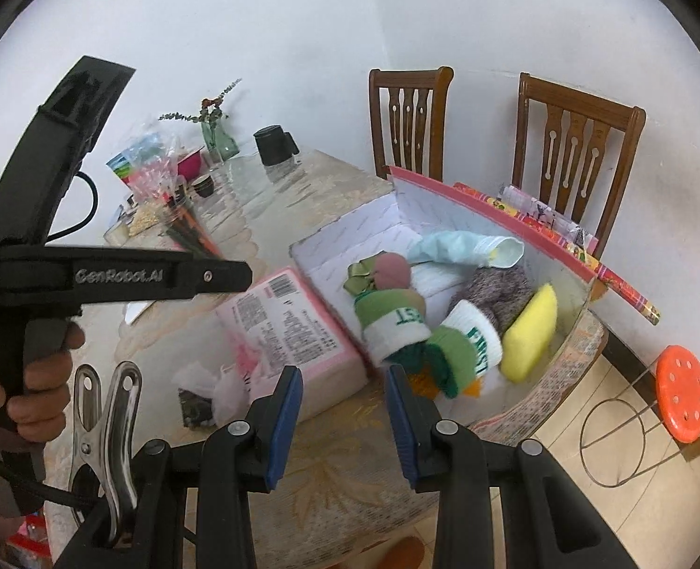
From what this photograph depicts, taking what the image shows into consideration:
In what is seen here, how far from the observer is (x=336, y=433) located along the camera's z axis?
0.219 metres

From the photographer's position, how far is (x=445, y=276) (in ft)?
0.946

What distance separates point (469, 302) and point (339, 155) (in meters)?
1.394

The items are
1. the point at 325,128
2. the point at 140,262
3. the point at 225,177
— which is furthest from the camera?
the point at 325,128

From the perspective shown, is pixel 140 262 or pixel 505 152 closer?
pixel 140 262

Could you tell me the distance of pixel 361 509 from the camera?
168 mm

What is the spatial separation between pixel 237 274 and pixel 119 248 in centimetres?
8.7

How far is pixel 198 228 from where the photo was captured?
1.230ft

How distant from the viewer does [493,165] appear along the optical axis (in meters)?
1.013

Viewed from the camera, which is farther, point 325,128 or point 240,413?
point 325,128

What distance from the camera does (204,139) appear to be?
0.974 m

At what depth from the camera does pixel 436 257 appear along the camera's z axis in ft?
0.863

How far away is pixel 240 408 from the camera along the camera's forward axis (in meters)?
0.235

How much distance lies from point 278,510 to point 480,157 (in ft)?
4.241

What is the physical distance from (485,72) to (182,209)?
1114 millimetres

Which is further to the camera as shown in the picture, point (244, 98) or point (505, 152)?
point (244, 98)

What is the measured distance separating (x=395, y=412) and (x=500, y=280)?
165mm

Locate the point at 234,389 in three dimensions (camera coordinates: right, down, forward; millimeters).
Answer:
(-105, 95, 236)

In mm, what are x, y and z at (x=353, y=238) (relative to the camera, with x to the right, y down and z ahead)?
(4, -61, 381)

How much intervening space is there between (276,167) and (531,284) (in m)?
0.716

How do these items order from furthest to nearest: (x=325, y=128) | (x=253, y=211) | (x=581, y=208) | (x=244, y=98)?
(x=325, y=128) > (x=244, y=98) > (x=581, y=208) > (x=253, y=211)

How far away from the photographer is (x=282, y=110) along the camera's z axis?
1136mm

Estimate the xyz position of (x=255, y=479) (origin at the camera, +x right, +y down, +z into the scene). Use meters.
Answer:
(-0.025, 0.052, 0.061)
